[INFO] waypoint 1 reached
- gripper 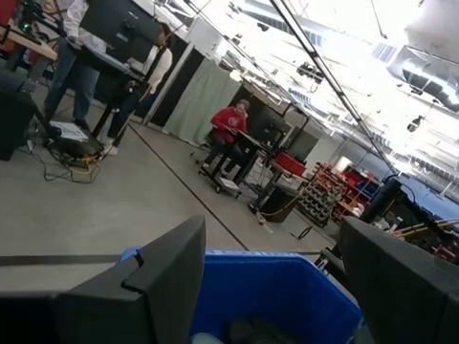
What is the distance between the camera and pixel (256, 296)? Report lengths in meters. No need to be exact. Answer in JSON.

{"result_m": 0.7}

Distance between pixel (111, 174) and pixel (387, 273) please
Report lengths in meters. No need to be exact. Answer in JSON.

{"result_m": 3.6}

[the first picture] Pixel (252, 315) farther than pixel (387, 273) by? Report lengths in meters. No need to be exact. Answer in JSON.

{"result_m": 0.7}

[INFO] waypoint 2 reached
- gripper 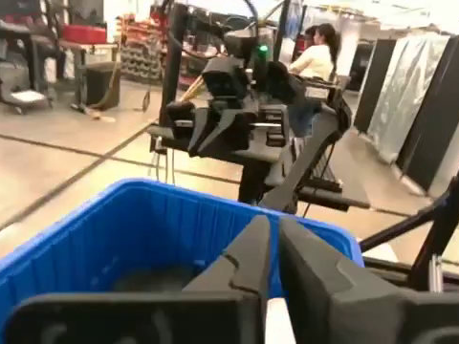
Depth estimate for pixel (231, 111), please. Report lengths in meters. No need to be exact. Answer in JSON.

{"result_m": 0.4}

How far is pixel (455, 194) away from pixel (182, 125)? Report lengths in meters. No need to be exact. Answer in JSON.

{"result_m": 0.6}

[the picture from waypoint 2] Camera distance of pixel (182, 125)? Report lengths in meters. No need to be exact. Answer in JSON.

{"result_m": 0.5}

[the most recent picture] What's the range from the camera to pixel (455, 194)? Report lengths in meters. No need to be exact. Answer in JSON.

{"result_m": 0.6}

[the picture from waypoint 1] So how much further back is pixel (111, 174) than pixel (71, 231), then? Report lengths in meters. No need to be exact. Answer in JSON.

{"result_m": 1.2}

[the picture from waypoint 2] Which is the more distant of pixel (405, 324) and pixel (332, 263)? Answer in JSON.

{"result": "pixel (332, 263)"}

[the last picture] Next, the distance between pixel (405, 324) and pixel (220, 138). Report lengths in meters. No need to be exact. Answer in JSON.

{"result_m": 0.4}

